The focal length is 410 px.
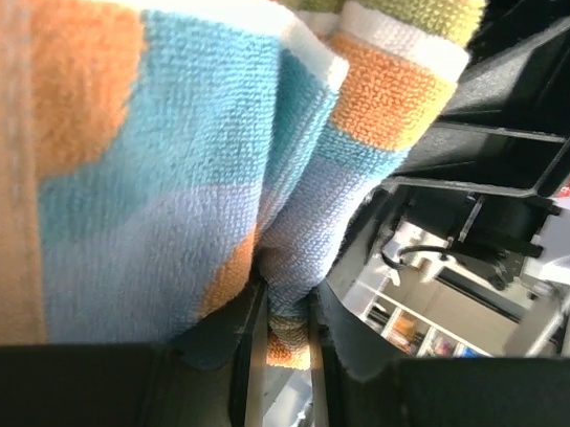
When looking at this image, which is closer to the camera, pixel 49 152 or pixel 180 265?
pixel 49 152

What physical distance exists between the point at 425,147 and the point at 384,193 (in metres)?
0.248

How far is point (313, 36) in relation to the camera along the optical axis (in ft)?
0.294

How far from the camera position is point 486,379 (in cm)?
3.2

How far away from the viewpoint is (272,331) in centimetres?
13.4

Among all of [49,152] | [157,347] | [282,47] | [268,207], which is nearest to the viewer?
[157,347]

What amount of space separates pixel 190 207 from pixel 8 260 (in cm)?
3.5

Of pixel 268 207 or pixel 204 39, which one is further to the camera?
pixel 268 207

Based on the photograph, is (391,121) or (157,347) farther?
(391,121)

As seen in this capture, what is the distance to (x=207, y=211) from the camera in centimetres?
9.4

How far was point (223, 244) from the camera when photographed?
10.2 centimetres

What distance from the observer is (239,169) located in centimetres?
9.3

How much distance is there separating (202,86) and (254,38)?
0.015 meters

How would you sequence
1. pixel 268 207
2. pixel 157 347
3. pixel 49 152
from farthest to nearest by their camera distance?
1. pixel 268 207
2. pixel 49 152
3. pixel 157 347

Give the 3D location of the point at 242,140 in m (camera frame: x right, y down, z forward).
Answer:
(-0.009, -0.016, 0.090)

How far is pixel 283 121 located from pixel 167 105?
0.031 meters

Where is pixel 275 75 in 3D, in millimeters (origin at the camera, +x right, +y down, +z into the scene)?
(-2, -30, 89)

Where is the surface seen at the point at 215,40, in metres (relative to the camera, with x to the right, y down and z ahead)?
(-0.012, -0.031, 0.073)

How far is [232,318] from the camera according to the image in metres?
0.095

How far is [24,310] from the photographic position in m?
0.074

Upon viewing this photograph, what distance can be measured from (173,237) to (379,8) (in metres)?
0.065

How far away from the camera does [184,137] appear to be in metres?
0.080
